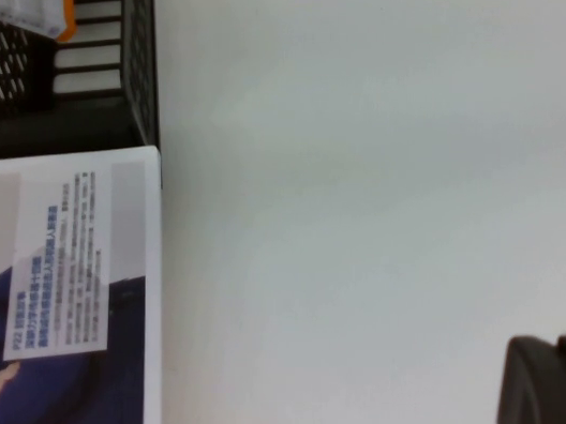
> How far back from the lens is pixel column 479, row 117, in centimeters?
Roughly 46 centimeters.
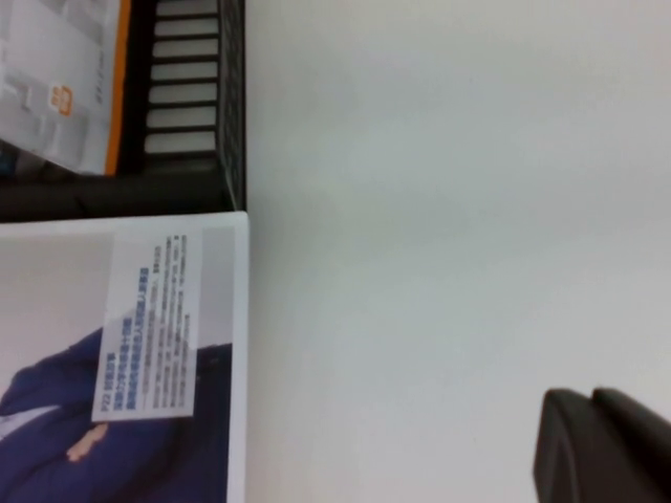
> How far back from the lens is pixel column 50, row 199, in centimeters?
Roughly 36 centimeters.
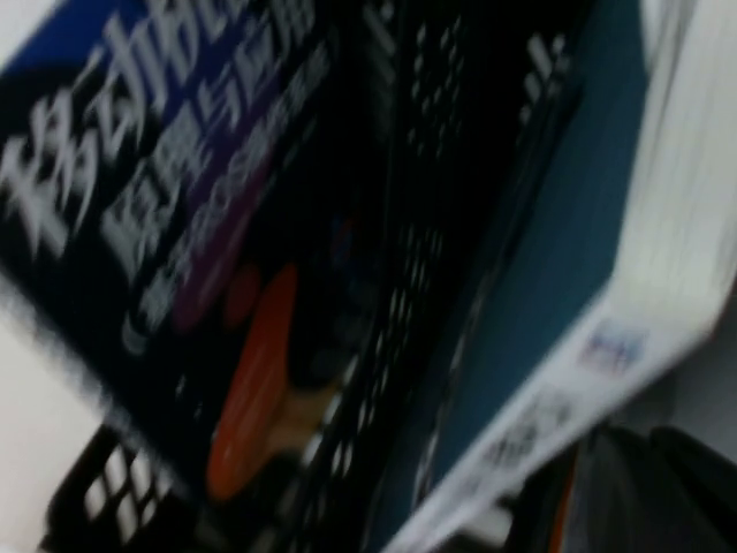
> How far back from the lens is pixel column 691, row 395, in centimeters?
Roughly 37 centimeters.
